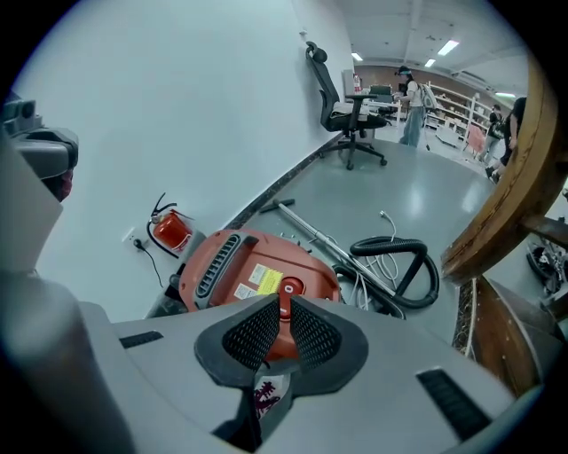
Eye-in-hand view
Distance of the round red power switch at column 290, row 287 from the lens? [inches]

6.9 in

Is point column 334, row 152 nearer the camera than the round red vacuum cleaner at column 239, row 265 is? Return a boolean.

False

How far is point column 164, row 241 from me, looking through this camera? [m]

0.451 m

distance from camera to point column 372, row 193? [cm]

86.1 cm

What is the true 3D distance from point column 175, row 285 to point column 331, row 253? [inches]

25.0 in

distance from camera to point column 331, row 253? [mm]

655 mm

